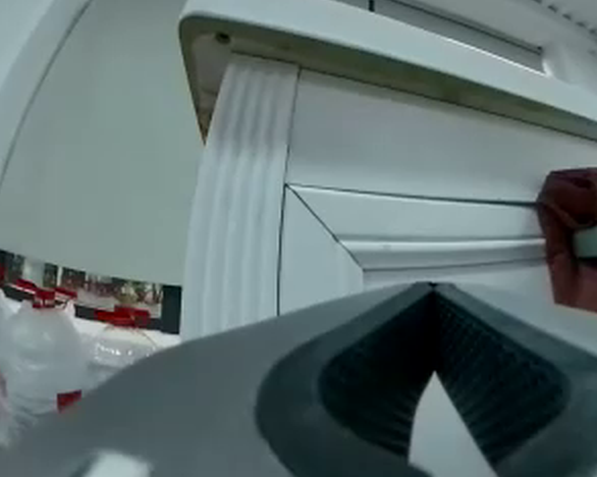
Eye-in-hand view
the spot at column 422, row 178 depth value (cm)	22
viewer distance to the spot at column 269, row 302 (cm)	19
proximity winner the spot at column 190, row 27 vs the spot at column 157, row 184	spot at column 190, row 27
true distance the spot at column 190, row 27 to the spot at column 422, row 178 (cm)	20
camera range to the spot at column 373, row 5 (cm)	169
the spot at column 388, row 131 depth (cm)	22
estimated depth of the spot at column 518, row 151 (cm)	23
